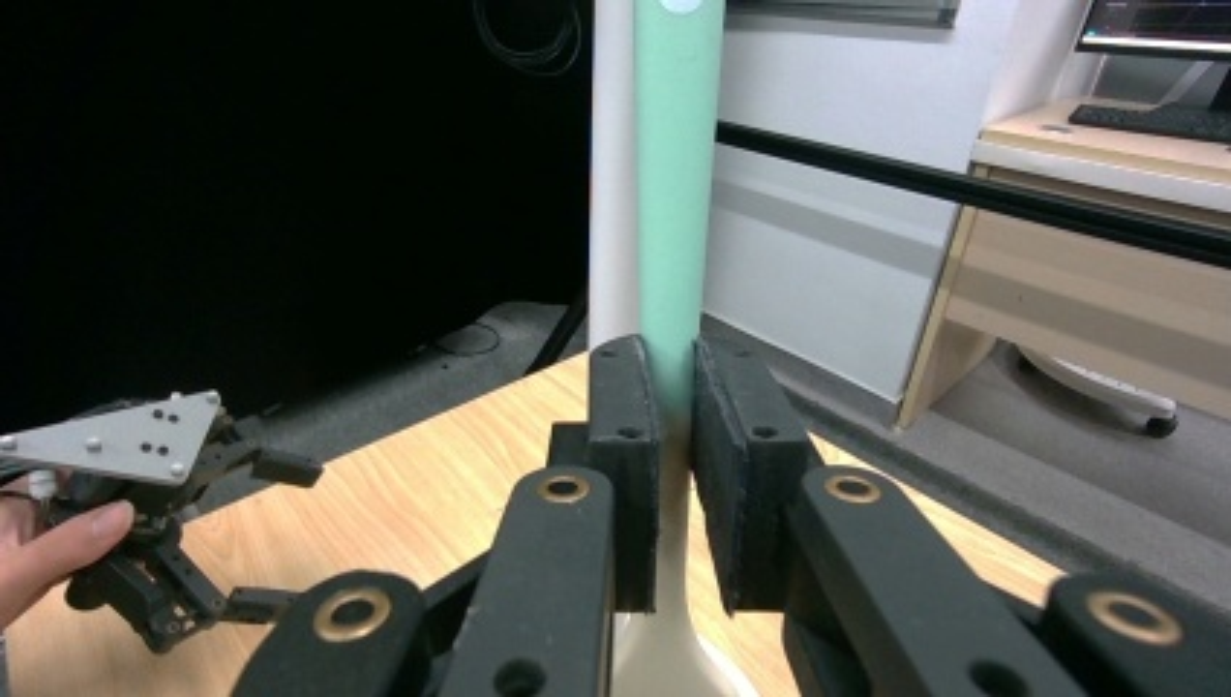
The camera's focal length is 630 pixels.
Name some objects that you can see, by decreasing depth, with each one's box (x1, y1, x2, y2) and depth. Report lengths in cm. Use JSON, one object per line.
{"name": "white office chair base", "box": [1019, 346, 1179, 439], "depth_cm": 156.3}
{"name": "black keyboard", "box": [1068, 102, 1231, 145], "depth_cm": 127.6}
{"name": "wooden desk", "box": [897, 102, 1231, 427], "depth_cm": 117.0}
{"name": "black metal bar", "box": [717, 122, 1231, 267], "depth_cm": 86.6}
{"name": "wooden desk", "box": [9, 357, 1060, 697], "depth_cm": 52.8}
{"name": "white tube", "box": [586, 0, 639, 348], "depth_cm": 17.6}

